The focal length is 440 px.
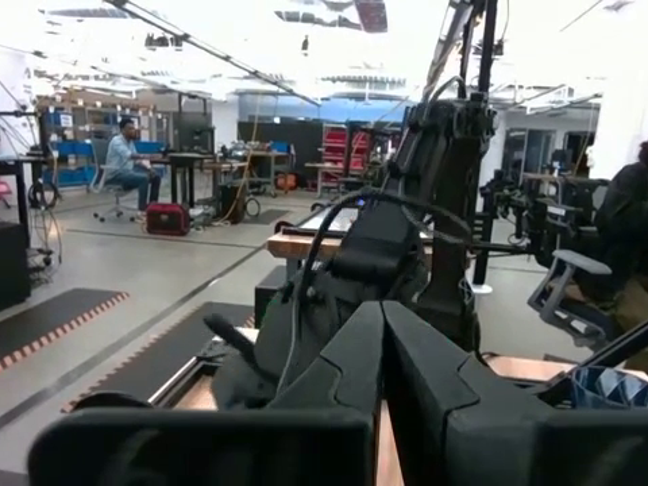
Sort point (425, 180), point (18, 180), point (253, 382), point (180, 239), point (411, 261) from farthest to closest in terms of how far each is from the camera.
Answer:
point (180, 239) → point (18, 180) → point (425, 180) → point (411, 261) → point (253, 382)

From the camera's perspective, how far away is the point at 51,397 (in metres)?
2.069

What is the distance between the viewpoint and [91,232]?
5.169 meters

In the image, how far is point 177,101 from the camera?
5524 mm

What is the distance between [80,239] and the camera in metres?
4.884

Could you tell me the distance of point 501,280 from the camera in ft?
13.222

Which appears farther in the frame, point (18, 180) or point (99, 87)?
point (99, 87)

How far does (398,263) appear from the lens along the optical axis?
1.181ft

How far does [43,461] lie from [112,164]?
5897mm

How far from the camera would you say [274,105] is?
5.684m

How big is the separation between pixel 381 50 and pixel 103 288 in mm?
3968

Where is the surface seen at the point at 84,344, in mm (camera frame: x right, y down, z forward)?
(-1384, 591, 2577)

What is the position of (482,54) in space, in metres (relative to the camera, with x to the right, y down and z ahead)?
(0.618, -0.732, 1.669)

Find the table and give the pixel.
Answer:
(301, 245)

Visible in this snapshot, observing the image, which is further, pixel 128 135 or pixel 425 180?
pixel 128 135

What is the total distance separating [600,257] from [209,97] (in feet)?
16.913

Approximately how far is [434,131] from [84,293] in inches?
138.17

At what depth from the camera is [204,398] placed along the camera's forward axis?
62.2 cm
